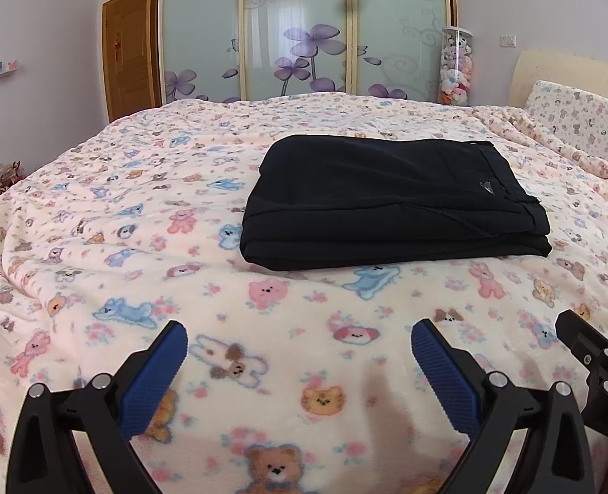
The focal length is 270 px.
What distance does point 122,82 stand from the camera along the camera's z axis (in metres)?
2.109

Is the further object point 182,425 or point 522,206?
point 522,206

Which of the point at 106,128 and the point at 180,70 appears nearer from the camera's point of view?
the point at 106,128

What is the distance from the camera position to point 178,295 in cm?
16.8

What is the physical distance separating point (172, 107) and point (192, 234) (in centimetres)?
98.5

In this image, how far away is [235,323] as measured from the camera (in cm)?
15.6

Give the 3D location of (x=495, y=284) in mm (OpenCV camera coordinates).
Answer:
(156, 31, 181)

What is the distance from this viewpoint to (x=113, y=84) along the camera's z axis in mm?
2128

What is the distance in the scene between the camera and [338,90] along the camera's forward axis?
188.0 centimetres

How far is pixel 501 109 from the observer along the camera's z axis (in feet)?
2.896

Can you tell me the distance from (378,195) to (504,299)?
0.145 metres

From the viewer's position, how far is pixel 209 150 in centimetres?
45.6

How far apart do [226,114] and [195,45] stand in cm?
159.9

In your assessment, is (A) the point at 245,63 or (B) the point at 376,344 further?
(A) the point at 245,63

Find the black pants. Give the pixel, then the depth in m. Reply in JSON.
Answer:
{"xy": [394, 202], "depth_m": 0.211}

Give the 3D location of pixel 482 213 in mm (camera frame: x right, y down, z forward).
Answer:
(163, -31, 209)

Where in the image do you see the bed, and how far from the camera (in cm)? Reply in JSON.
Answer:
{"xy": [168, 233], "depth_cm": 22.9}

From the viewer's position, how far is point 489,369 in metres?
0.119

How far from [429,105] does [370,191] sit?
1035mm
